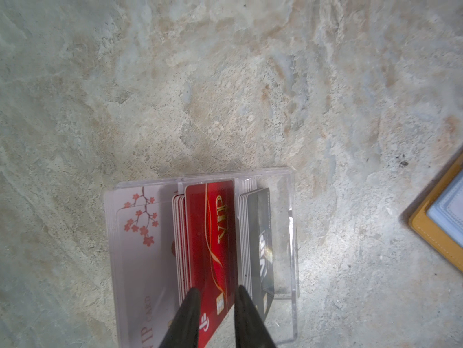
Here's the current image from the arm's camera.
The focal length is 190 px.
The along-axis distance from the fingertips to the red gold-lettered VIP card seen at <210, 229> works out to 35 mm.
